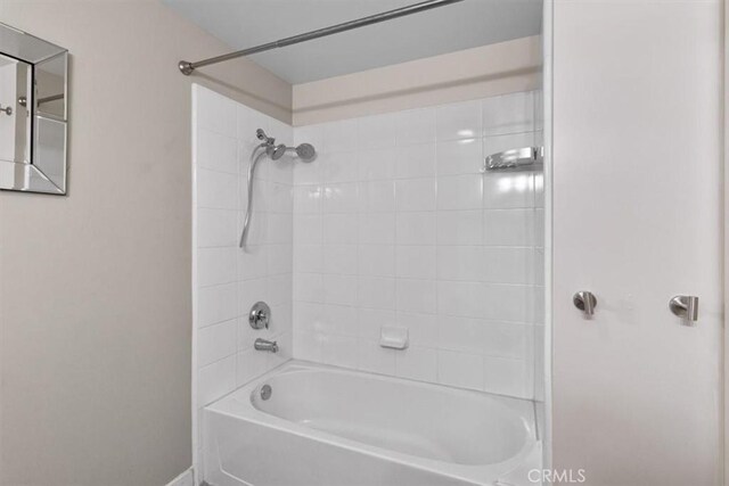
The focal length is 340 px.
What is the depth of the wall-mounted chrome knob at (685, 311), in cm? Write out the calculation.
Edges: (688, 295), (688, 324)
Physical size ≈ 7.5 cm
Apparent size = 324 - 295 = 29 px
Distance from the camera = focal length × physical size / apparent size = 340 × 7.5 / 29 = 87.9 cm
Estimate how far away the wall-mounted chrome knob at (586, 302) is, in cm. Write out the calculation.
Edges: (586, 290), (586, 315)
Physical size ≈ 7.0 cm
Apparent size = 315 - 290 = 25 px
Distance from the camera = focal length × physical size / apparent size = 340 × 7.0 / 25 = 95.2 cm
